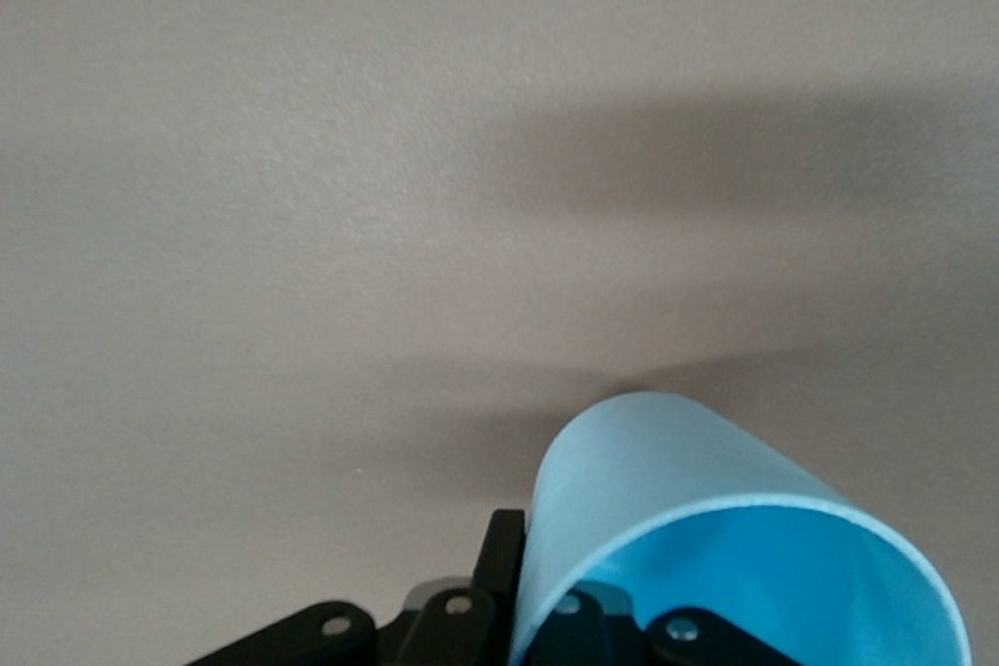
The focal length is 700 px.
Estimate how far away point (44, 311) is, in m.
0.209
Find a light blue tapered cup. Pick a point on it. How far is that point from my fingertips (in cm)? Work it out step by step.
Where the fingertips would meet: pixel (529, 571), depth ≈ 16.4 cm
Light blue tapered cup: pixel (662, 502), depth ≈ 11.9 cm
Ahead = object depth − fingertip depth = 11.9 − 16.4 = -4.5 cm
Right of the fingertips ≈ 2.6 cm
Down from the fingertips ≈ -2.9 cm
Straight-line distance = √(ahead² + right² + down²) = √((-4.5)² + 2.6² + (-2.9)²) = 6.0 cm
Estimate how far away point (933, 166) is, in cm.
18.8
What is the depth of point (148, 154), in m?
0.198
